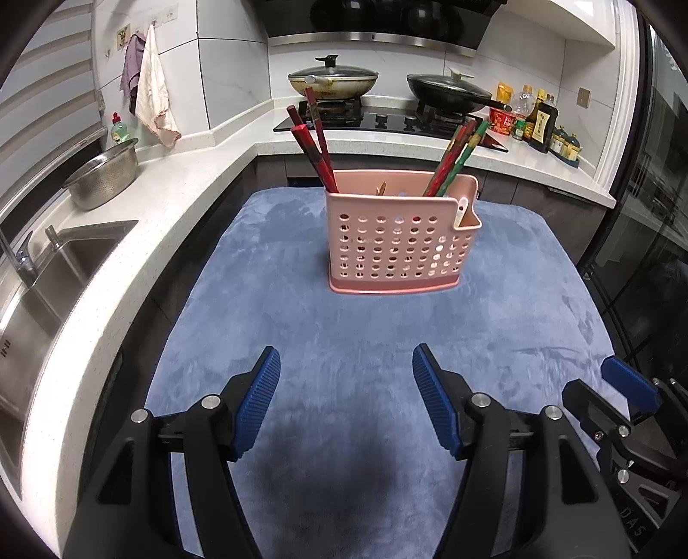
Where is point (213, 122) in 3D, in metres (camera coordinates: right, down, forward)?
(-0.391, -0.468, 0.621)

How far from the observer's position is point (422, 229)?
0.903ft

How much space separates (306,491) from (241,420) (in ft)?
0.64

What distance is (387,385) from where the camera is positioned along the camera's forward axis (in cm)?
26.5

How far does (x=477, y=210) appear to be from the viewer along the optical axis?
19.58 inches

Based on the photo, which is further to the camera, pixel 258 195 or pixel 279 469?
pixel 258 195

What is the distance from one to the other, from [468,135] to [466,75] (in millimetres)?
636

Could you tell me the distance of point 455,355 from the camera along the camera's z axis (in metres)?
0.29

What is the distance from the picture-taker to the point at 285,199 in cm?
51.3

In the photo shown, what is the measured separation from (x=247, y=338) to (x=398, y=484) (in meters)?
0.24

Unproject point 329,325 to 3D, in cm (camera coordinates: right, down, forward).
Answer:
(-1.8, 5.6, 31.8)

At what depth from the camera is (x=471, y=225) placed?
1.000 feet

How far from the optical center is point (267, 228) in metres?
0.45

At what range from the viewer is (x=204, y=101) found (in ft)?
1.78

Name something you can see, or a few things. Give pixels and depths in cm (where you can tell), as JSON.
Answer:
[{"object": "pink perforated utensil holder", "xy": [397, 245], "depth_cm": 29.1}, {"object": "metal colander", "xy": [105, 173]}, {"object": "steel sink", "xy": [51, 275]}, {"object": "blue cloth", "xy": [344, 326], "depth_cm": 31.7}, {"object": "white counter", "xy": [142, 240], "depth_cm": 33.9}]

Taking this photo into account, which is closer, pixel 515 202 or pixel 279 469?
pixel 279 469

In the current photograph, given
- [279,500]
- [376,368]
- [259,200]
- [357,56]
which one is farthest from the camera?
[357,56]

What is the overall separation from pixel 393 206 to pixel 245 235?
286 mm
